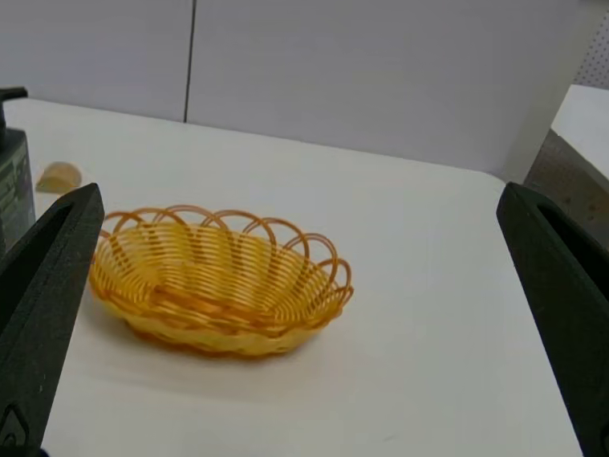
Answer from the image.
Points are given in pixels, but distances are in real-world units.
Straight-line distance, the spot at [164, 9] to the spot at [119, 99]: 12.7 cm.
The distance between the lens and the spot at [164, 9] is 57.0 cm.
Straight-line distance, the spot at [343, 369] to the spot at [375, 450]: 6.0 cm.
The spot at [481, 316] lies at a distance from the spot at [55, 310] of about 39.8 cm.
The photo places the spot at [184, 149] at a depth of 58.5 cm.
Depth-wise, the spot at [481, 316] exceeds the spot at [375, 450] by 12.6 cm.
